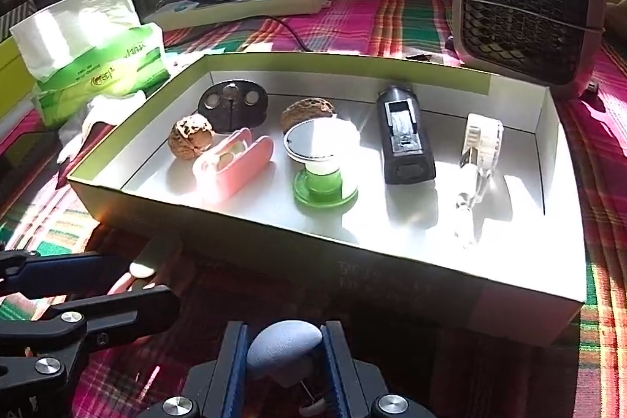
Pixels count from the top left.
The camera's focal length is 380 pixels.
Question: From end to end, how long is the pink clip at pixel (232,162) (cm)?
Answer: The true length of the pink clip at pixel (232,162), not its pixel size, is 4.8 centimetres.

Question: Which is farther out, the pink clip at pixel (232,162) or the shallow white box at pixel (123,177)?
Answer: Seen from the camera, of the pink clip at pixel (232,162) and the shallow white box at pixel (123,177) the further one is the shallow white box.

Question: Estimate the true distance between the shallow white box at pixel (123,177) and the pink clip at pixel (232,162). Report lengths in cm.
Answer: The segment joining the shallow white box at pixel (123,177) and the pink clip at pixel (232,162) has a length of 7.8 centimetres.

